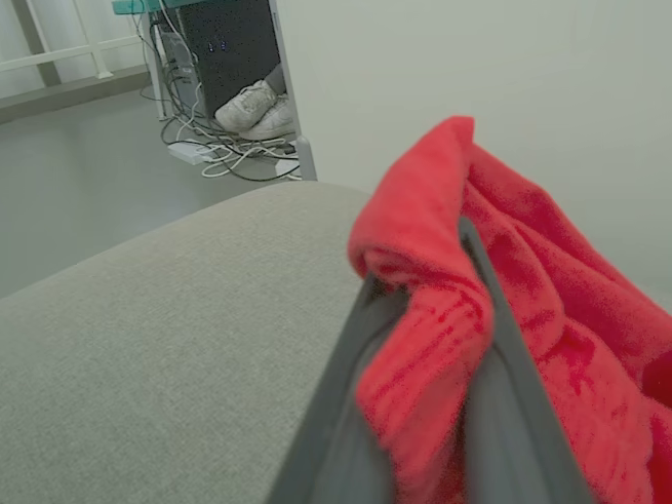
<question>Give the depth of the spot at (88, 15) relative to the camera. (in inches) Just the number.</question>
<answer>106.7</answer>
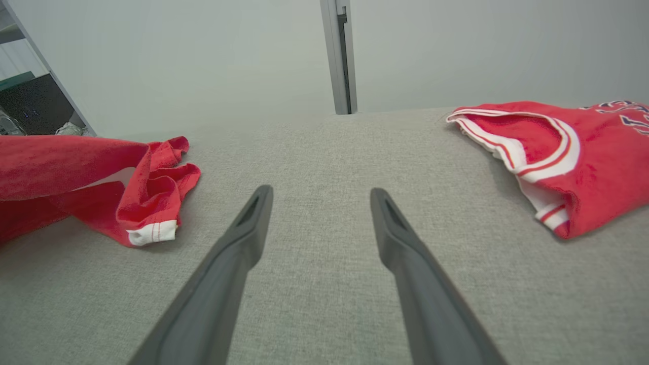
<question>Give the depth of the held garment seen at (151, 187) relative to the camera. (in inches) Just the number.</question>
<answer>10.0</answer>
